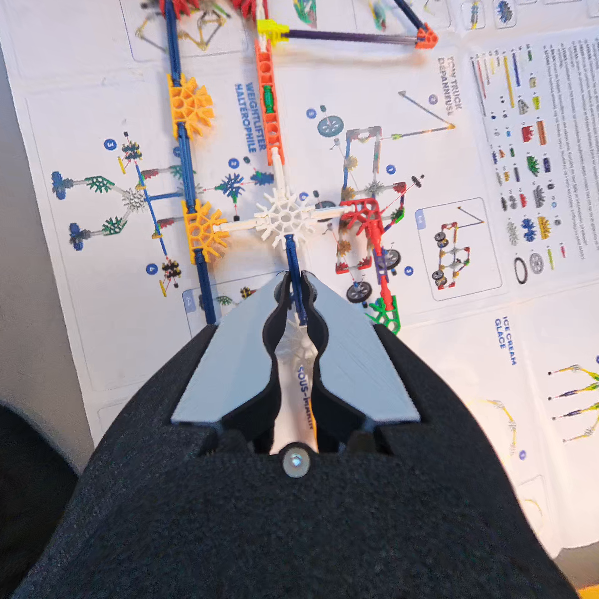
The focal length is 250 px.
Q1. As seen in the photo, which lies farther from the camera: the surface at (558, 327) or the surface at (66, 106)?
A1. surface at (558, 327)

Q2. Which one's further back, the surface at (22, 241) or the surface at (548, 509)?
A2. surface at (548, 509)

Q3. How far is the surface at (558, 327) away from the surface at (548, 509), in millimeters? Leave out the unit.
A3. 132

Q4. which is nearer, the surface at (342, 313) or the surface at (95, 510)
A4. surface at (95, 510)

